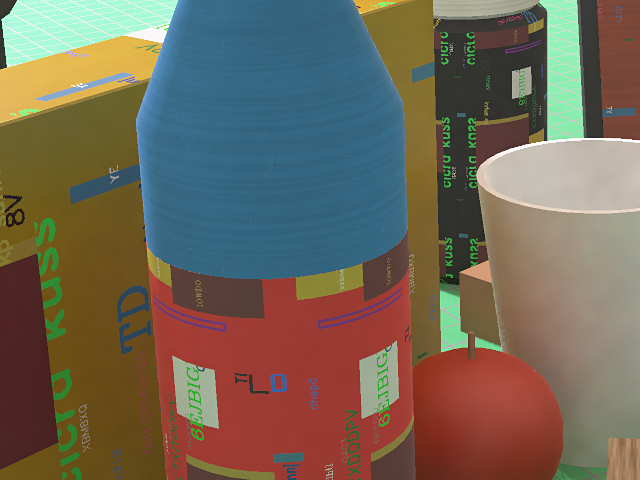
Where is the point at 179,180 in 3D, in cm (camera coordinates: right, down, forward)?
(-3.8, -1.6, 47.0)

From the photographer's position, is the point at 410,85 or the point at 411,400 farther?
the point at 410,85

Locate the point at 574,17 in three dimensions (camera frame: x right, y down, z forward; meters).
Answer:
(0.198, -0.173, 1.353)

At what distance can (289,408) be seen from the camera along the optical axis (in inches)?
19.08

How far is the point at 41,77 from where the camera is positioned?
56.4 centimetres

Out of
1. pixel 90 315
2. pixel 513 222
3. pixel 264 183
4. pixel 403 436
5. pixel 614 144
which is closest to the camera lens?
pixel 264 183

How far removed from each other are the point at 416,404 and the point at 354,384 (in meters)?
0.134

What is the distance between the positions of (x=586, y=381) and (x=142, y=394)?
0.176 metres

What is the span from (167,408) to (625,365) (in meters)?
0.216

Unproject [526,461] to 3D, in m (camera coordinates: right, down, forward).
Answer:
(0.073, 0.078, 0.612)

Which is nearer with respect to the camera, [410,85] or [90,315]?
[90,315]

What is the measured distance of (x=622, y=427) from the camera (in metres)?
0.667

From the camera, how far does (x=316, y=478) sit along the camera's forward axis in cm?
49.3

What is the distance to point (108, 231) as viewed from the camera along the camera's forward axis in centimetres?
55.8

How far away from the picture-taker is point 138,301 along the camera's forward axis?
0.574m

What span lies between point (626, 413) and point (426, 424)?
0.310 ft

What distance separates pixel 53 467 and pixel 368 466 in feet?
0.385

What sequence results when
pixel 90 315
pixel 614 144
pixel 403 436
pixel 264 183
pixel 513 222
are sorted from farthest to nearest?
pixel 614 144
pixel 513 222
pixel 90 315
pixel 403 436
pixel 264 183

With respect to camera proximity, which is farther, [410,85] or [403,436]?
[410,85]

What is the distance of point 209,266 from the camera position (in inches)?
18.67

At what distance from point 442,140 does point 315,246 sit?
36.3 centimetres

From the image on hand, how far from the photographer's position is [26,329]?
0.541 metres

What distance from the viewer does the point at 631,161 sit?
0.701 meters
